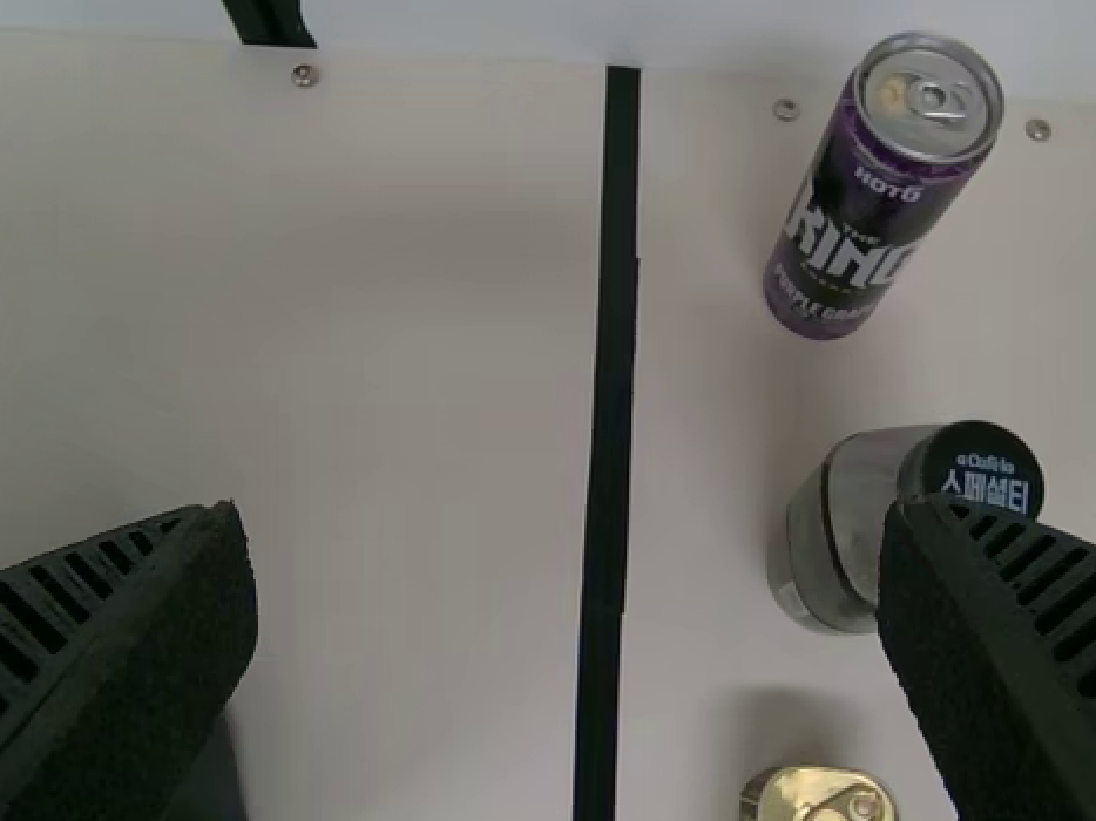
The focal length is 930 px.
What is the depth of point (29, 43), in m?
0.48
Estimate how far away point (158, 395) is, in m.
0.43
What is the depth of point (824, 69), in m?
0.49
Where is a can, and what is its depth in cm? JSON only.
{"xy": [916, 120], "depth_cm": 32.1}
